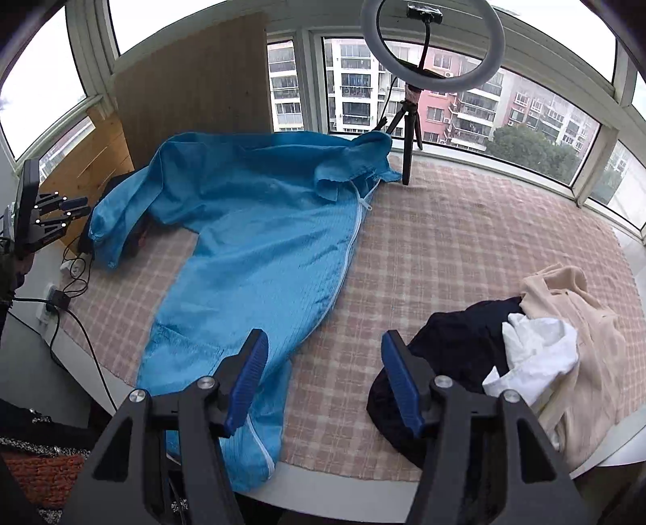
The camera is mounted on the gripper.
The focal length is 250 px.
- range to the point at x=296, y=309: 33.9cm
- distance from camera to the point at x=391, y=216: 46.6cm
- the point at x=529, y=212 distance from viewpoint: 46.8cm
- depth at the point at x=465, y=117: 49.6cm
